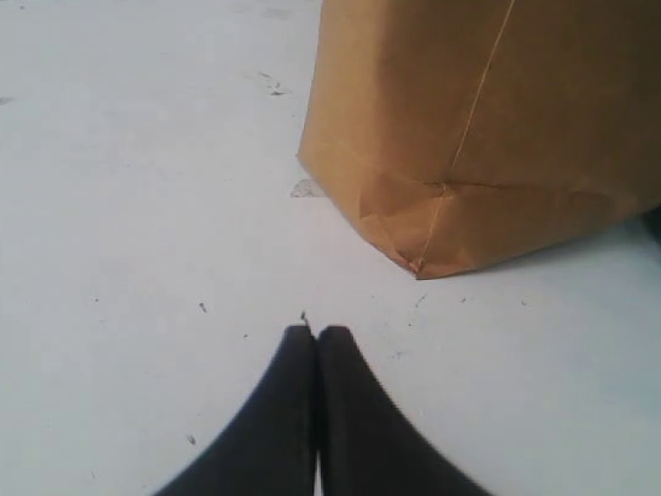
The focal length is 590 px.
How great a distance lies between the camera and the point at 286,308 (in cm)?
32.4

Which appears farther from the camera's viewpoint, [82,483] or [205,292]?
[205,292]

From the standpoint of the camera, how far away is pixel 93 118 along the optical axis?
1.445ft

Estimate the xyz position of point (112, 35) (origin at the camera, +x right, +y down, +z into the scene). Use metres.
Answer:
(-0.206, -0.201, 0.546)

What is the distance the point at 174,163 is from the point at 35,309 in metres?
0.146

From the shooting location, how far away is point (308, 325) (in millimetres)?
316

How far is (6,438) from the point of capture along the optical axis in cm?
25.1

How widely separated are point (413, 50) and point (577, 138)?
0.105m

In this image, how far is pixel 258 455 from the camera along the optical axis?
74 millimetres

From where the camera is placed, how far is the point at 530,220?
1.143 ft

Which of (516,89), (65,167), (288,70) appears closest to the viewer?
(516,89)

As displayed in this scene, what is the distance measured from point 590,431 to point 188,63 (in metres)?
0.423

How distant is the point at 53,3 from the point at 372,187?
0.445 metres

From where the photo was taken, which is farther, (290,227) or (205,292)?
(290,227)

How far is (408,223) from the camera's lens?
343 millimetres

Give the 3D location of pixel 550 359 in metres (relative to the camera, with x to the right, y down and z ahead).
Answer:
(0.115, 0.058, 0.323)

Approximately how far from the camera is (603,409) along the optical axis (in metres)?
0.302

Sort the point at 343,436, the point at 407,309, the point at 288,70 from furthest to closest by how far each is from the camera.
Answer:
the point at 288,70, the point at 407,309, the point at 343,436

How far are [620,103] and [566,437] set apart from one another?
0.548 ft

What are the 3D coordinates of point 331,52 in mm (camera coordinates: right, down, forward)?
(0, -111, 331)

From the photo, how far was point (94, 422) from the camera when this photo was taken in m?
0.261

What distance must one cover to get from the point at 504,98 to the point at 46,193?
0.279 meters

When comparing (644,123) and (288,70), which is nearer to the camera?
(644,123)
